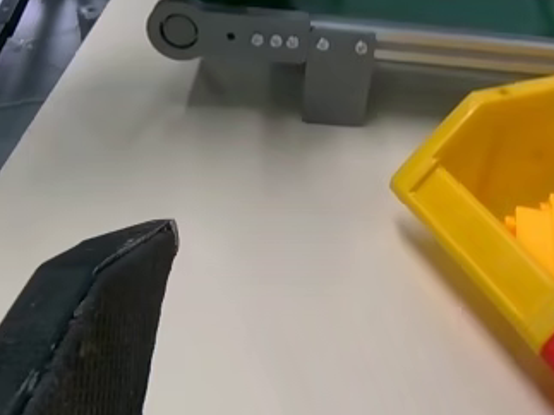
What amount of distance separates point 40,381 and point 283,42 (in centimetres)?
35.2

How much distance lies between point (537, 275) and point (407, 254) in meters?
0.080

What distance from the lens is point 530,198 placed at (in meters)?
0.373

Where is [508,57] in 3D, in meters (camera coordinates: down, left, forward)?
(-0.092, -0.142, 0.401)

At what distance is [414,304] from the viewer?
314 millimetres

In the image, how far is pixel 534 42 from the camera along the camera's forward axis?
40.1cm

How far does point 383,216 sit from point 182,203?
107mm

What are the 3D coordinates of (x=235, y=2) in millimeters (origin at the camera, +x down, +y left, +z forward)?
(-127, 25, 417)

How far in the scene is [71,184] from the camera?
379 mm

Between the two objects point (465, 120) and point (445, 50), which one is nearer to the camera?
point (465, 120)

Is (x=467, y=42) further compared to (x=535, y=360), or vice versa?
(x=467, y=42)

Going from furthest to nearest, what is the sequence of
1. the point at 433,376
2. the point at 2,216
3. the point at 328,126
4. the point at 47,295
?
the point at 328,126
the point at 2,216
the point at 433,376
the point at 47,295

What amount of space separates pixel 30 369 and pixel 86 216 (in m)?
0.302

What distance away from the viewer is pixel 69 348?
2.75 inches

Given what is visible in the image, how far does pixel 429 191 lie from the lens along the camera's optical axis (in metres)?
0.321

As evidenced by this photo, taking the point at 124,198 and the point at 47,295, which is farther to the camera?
the point at 124,198

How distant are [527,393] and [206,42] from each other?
261mm

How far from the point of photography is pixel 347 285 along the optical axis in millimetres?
323

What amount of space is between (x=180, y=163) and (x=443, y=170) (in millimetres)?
154

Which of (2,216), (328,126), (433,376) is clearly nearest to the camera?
(433,376)

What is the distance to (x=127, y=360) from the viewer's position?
84 millimetres

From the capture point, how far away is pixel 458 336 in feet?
0.985

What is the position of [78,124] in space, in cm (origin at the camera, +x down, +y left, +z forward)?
(-5.1, 12.1, 42.5)
